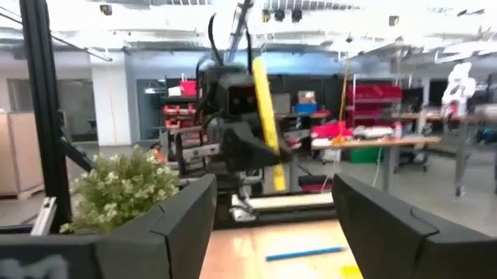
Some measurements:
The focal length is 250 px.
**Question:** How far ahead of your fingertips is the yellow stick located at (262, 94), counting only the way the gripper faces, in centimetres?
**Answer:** 16.5 centimetres

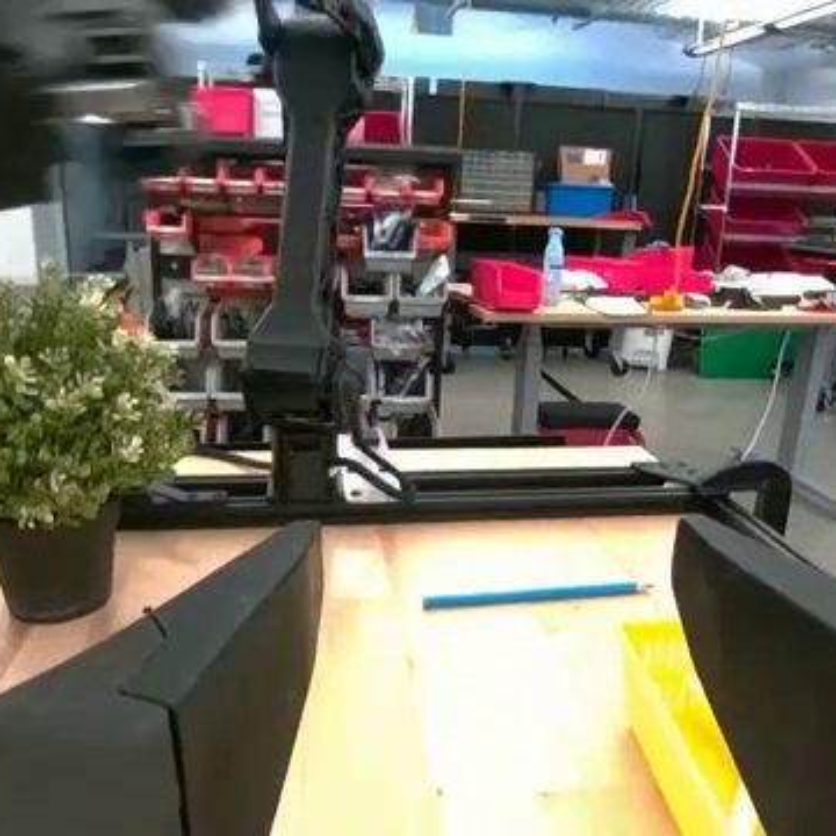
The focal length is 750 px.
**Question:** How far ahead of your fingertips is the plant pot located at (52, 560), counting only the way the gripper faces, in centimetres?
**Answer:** 30.2 centimetres

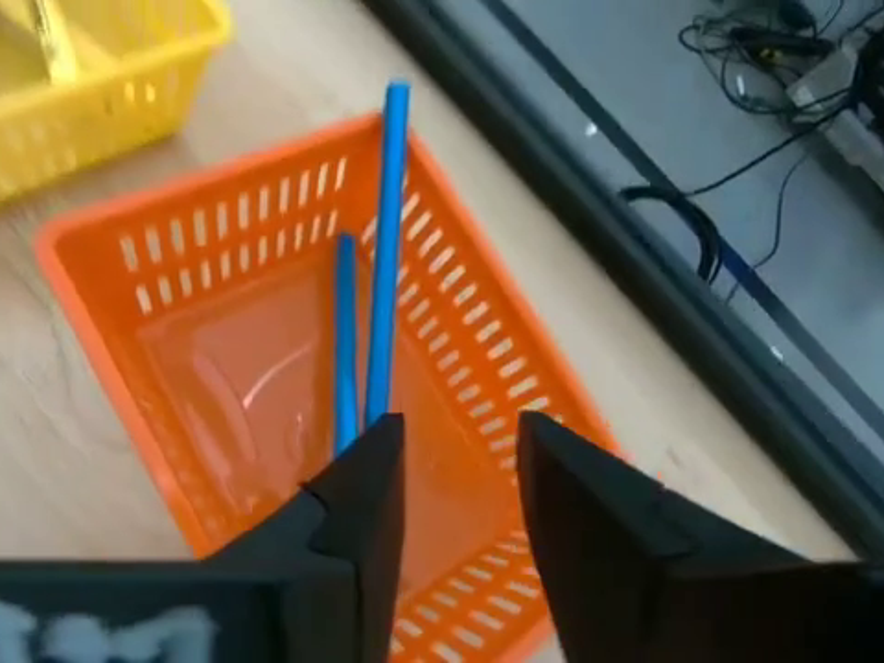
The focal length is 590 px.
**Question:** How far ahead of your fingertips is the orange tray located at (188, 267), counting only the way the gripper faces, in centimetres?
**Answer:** 8.7 centimetres

